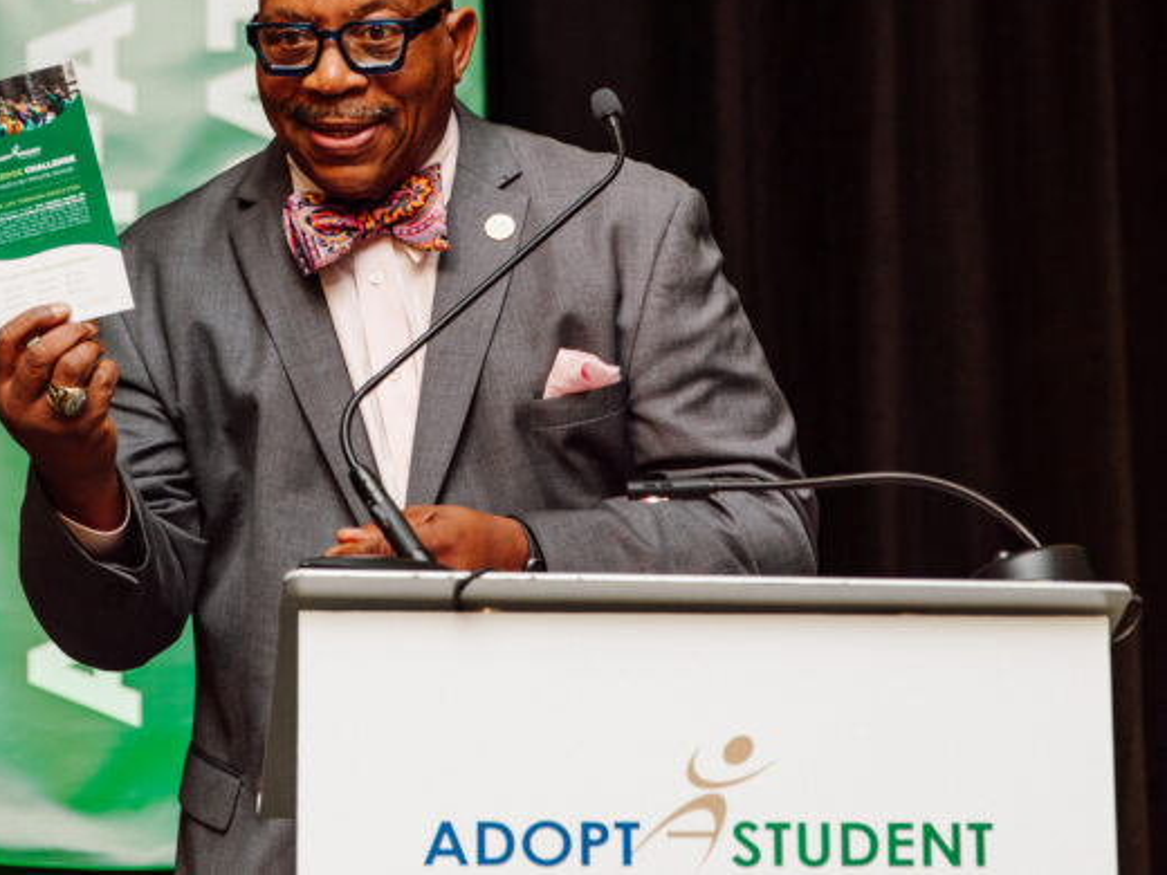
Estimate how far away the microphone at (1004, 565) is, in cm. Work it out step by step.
Edges: (628, 484), (1131, 633)
Actual size parallel to the image plane ≈ 37.7 cm
Size in pixels = sqrt((1131 - 628)^2 + (633 - 484)^2) = 525 px
Focal length ≈ 5450 px
Distance = focal length * actual size / size in pixels = 5450 * 37.7 / 525 = 391.4 cm
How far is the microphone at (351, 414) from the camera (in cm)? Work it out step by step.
Edges: (612, 89), (392, 554)
Actual size parallel to the image plane ≈ 37.5 cm
Size in pixels = sqrt((612 - 392)^2 + (554 - 89)^2) = 514 px
Distance = focal length * actual size / size in pixels = 5450 * 37.5 / 514 = 397.6 cm
